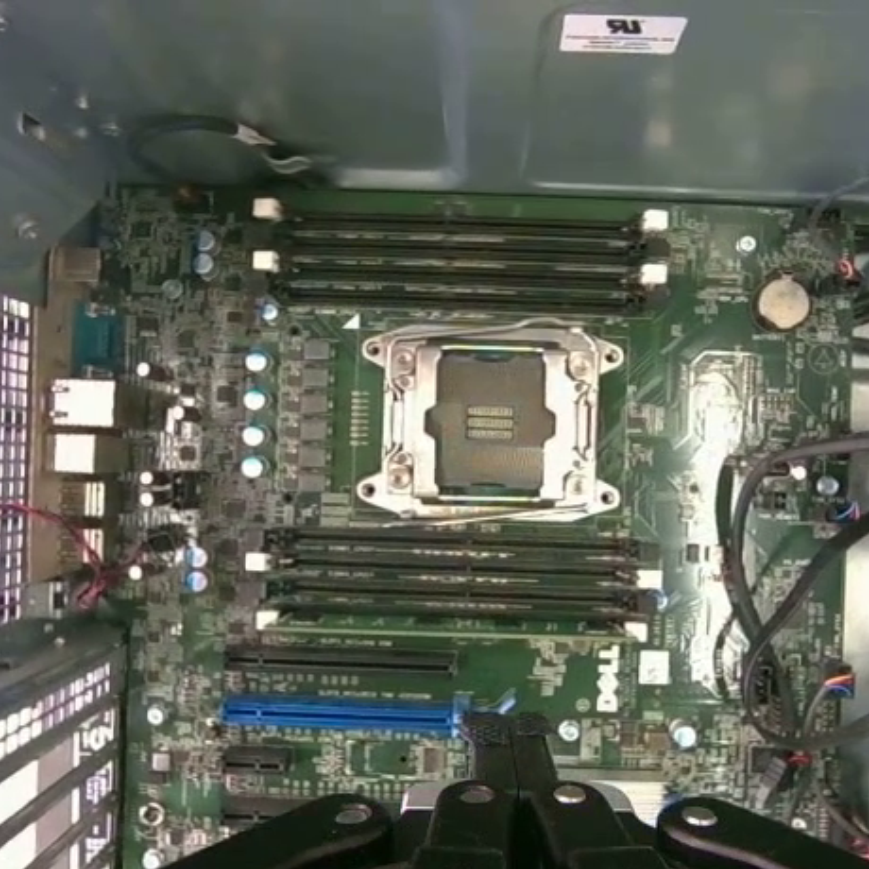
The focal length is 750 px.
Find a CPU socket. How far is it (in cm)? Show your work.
Position in the image: (492, 407)
Opposite edges: (384, 418), (595, 423)
Size in the image = sqrt((595 - 384)**2 + (423 - 418)**2) = 211 px
Real size ~ 8.3 cm
Distance from the camera = focal length * real size / size in the image = 750 * 8.3 / 211 = 29.5 cm
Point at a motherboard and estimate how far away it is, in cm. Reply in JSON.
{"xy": [427, 429], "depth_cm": 29.4}
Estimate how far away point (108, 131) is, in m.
0.245
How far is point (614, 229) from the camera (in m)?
0.294
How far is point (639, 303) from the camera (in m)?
0.293
